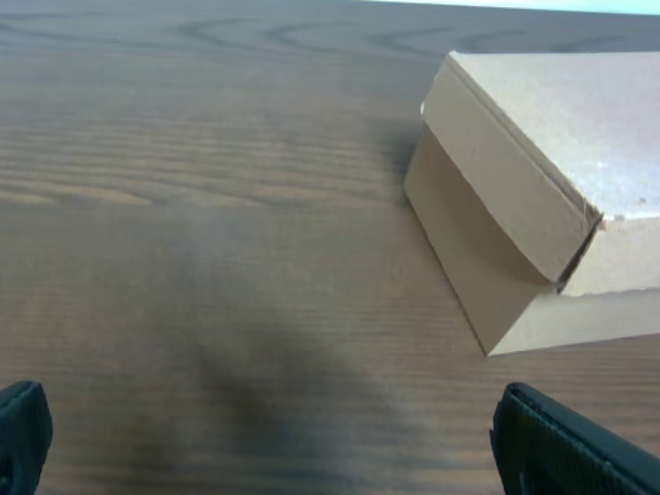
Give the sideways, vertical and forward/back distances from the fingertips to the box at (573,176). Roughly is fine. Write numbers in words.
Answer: Right: one hundred twenty-three millimetres; up: ten millimetres; forward: one hundred thirteen millimetres
